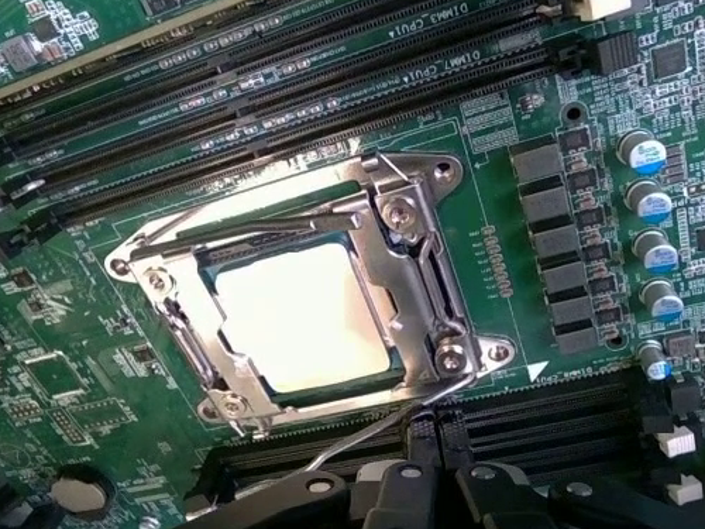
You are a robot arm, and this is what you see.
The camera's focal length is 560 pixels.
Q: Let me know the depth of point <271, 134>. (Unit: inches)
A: 5.2 in
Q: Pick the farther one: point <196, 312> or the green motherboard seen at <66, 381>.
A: The green motherboard seen at <66, 381>
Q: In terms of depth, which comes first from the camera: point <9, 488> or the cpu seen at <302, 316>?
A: The cpu seen at <302, 316>
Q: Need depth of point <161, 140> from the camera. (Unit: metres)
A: 0.137 m
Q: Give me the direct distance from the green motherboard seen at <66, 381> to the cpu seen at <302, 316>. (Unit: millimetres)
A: 90 mm
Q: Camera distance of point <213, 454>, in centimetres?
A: 19.0 cm
